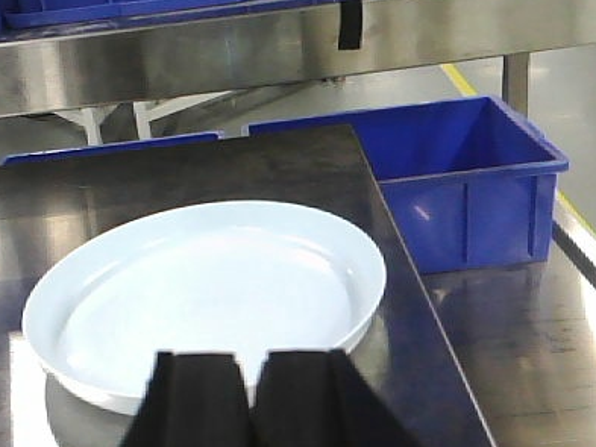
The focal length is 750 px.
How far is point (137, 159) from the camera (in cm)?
62.3
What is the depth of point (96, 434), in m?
0.321
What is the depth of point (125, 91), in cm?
58.6
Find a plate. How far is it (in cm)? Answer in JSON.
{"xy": [246, 279], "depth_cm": 41.4}
